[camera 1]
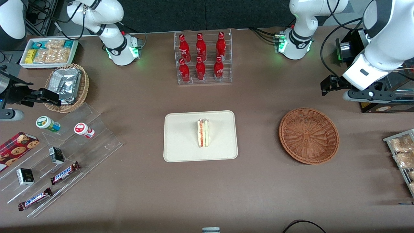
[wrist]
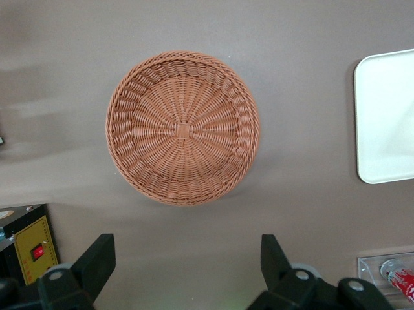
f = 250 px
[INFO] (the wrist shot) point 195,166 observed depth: 52.8 centimeters
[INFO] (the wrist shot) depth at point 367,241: 57.2 centimeters
